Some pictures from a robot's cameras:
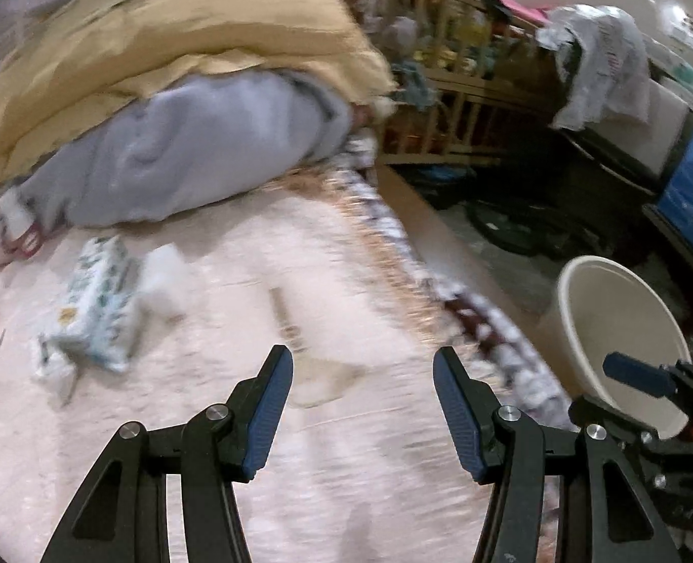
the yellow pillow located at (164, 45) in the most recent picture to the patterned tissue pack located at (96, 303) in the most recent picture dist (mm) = 264
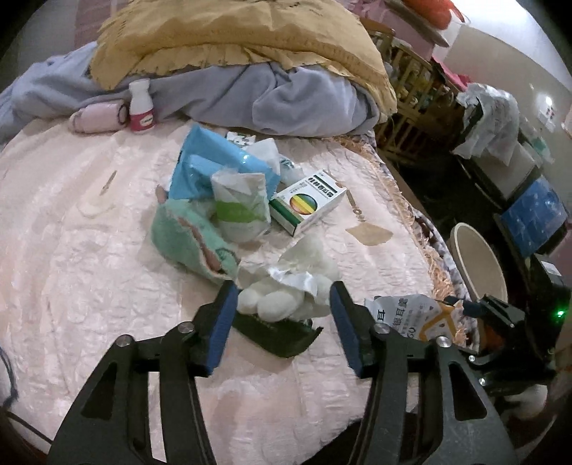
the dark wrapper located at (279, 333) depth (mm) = 162
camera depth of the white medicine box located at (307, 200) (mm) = 272
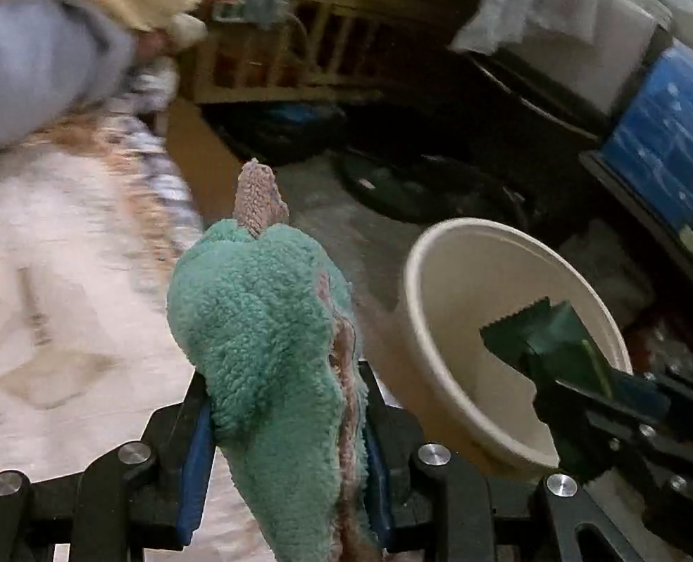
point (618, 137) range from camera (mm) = 836
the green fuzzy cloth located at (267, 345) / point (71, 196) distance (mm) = 263
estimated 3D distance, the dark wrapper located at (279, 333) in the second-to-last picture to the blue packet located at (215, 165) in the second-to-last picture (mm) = 183
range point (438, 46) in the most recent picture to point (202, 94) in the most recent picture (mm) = 713
